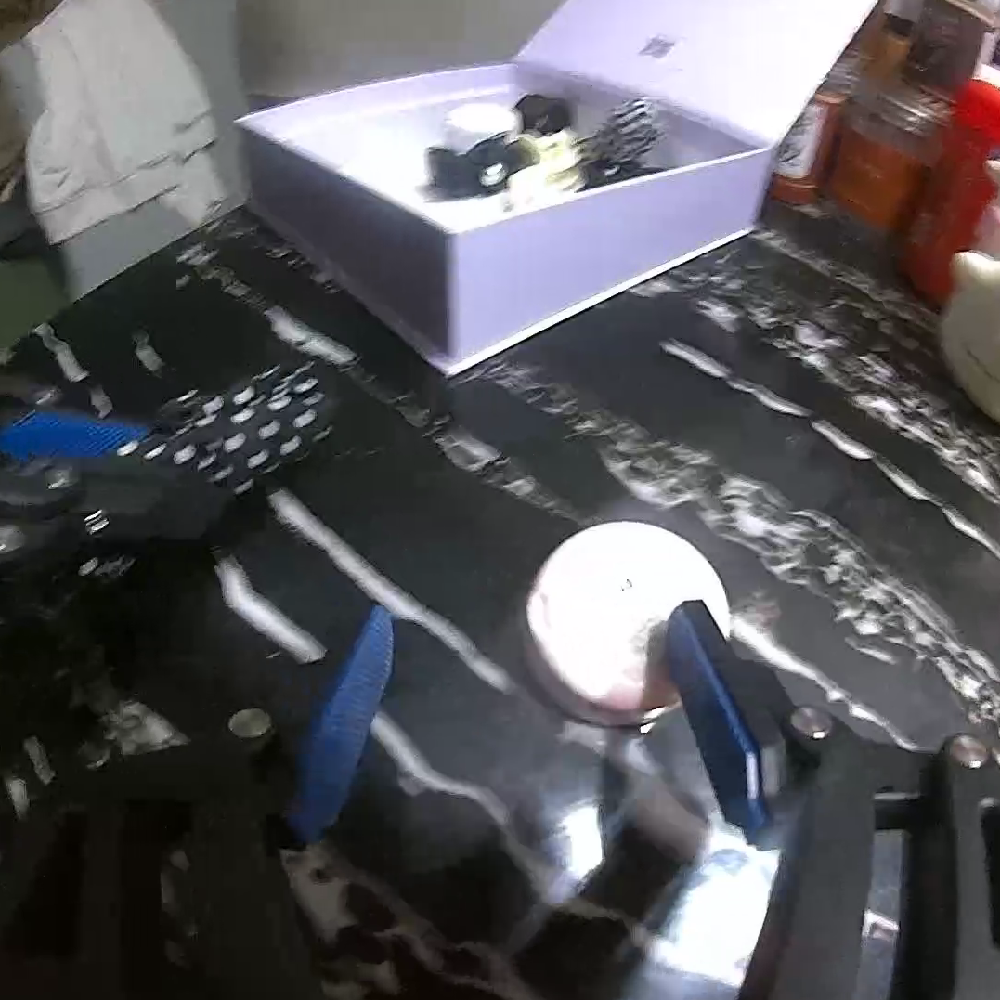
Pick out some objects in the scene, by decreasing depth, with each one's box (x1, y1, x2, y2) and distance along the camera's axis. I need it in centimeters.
- glass spice jar: [770, 54, 862, 204], 33.5 cm
- black scrunchie: [514, 94, 573, 136], 33.5 cm
- glass spice jar: [828, 85, 948, 230], 28.7 cm

